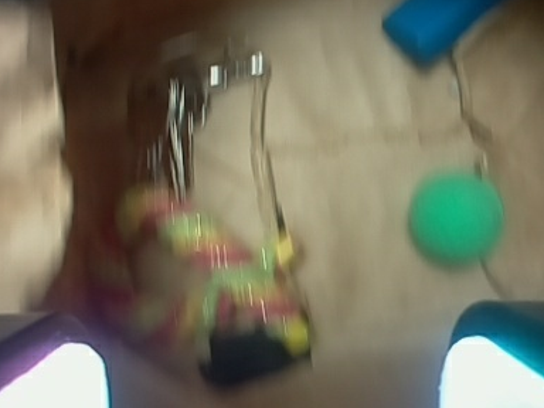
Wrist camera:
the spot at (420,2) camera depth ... 22cm
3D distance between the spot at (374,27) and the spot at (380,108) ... 4cm
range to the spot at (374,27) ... 23cm
